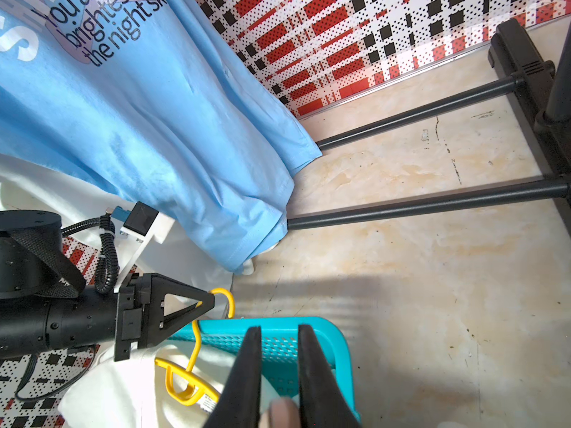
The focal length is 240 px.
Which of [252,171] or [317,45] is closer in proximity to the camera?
[252,171]

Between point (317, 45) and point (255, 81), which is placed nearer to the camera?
point (255, 81)

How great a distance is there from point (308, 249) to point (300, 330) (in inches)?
12.47

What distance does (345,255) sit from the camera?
0.360 metres

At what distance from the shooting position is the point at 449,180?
332 millimetres

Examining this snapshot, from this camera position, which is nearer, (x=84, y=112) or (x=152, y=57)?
(x=84, y=112)

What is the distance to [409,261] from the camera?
31.1 cm

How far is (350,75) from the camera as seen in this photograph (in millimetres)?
542

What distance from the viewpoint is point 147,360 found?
285 mm

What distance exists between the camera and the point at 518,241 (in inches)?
10.43

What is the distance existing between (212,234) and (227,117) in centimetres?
16.2

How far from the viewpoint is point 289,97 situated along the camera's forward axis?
613 mm

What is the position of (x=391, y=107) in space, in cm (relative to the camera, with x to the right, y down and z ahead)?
(19.8, -18.7, 45.4)

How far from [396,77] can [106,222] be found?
22.08 inches

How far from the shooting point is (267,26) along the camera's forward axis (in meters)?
0.479

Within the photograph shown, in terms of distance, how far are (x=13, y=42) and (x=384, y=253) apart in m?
0.435

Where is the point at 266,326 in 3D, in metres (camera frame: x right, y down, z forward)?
(-0.019, 0.108, 0.248)

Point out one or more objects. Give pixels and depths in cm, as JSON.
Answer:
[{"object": "pale clothespin", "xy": [279, 413], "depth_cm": 5.9}]
